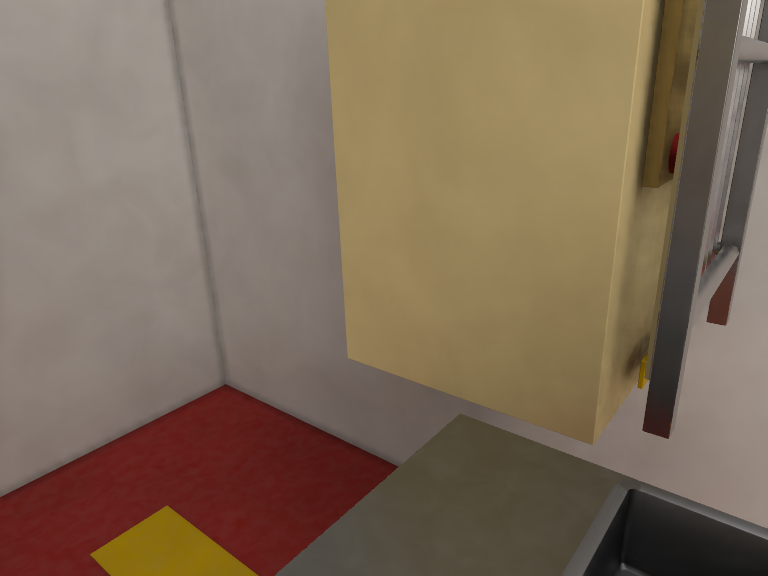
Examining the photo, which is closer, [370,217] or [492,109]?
[492,109]

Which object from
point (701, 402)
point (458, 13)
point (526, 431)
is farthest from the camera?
point (526, 431)

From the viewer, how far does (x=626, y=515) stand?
1.773 feet

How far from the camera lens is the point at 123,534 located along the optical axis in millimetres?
1762

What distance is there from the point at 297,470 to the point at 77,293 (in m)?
1.04

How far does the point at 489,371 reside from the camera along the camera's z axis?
0.91 m

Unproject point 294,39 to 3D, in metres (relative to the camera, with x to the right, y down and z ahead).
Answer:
(-0.283, -0.787, 1.749)

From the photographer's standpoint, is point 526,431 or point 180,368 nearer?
point 526,431

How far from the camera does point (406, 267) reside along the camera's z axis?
961 millimetres

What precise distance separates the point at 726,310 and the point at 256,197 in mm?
1585

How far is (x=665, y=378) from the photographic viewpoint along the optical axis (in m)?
0.74

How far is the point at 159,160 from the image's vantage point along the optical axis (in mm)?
2180

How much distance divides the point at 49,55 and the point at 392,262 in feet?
5.15

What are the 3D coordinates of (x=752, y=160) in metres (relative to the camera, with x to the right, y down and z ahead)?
(0.660, -0.228, 0.989)

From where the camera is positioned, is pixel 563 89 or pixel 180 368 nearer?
pixel 563 89

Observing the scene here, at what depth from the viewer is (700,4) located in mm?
648

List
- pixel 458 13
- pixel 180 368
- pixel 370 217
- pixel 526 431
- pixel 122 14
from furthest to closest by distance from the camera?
pixel 180 368 → pixel 122 14 → pixel 526 431 → pixel 370 217 → pixel 458 13

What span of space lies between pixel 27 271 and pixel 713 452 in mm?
2127

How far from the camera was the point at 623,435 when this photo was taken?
1.44 meters

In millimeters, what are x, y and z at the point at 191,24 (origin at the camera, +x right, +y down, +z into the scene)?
(-711, -973, 2040)

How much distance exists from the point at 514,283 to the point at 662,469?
890mm

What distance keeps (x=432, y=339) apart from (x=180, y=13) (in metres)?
1.77

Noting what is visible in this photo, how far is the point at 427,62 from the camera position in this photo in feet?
2.69
